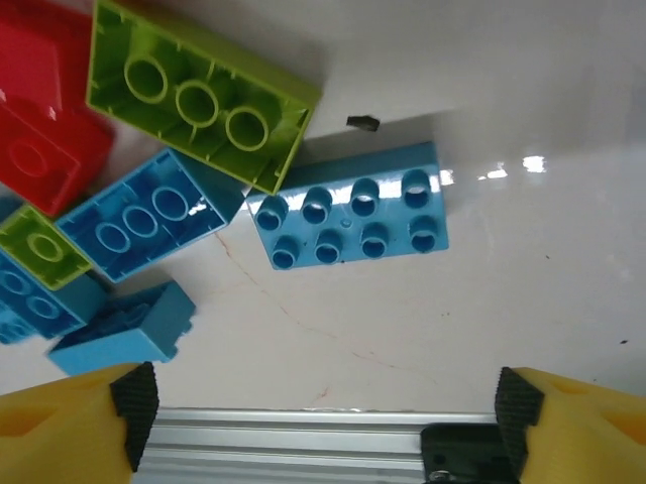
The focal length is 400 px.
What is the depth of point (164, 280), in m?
0.188
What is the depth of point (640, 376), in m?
0.173
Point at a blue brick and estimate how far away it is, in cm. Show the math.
Position in the image: (373, 206)
Opposite edges: (257, 229), (441, 195)
Size in pixels = √((441 − 257)² + (229 − 195)²) = 187 px
Actual size ≈ 6.0 cm
Depth = focal length × actual size ÷ size in pixels = 400 × 6.0 ÷ 187 = 12.8 cm
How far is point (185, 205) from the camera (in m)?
0.137
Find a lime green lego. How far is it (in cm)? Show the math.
Position in the image: (167, 76)
Opposite edges: (164, 142), (217, 35)
Size in pixels = √((217 − 164)² + (142 − 35)²) = 119 px
Actual size ≈ 3.6 cm
Depth = focal length × actual size ÷ size in pixels = 400 × 3.6 ÷ 119 = 12.1 cm
